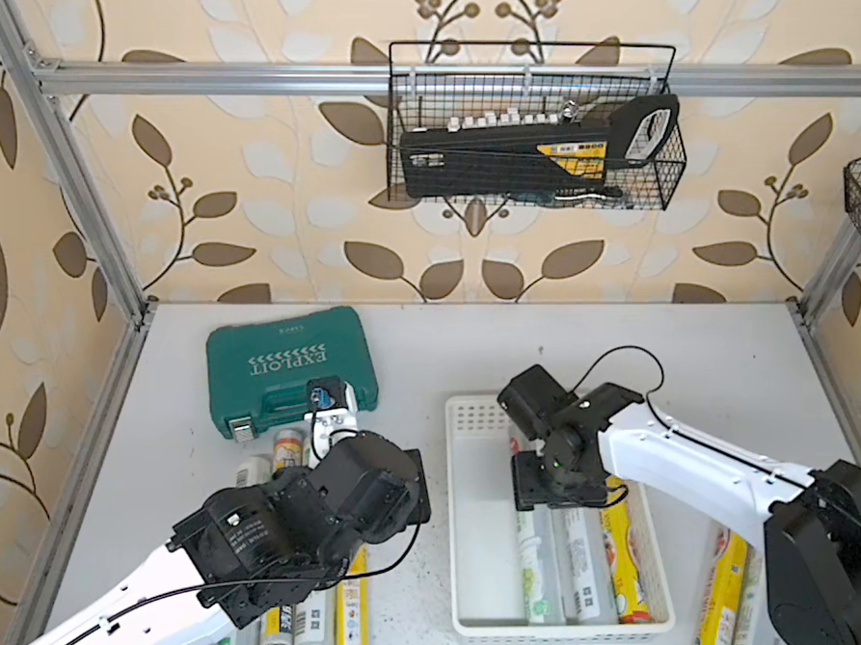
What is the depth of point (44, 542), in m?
1.008
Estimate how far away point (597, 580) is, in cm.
87.4
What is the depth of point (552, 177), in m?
0.862
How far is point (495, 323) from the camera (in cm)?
125.7
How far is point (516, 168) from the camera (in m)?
0.853
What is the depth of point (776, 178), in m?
1.071
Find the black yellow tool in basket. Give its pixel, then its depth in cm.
(578, 152), 82.9 cm
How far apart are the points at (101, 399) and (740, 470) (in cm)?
99.4
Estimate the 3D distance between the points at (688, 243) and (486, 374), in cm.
39.4
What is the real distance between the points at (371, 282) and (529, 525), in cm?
52.9
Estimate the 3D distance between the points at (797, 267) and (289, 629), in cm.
99.8
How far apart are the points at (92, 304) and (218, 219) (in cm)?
25.4
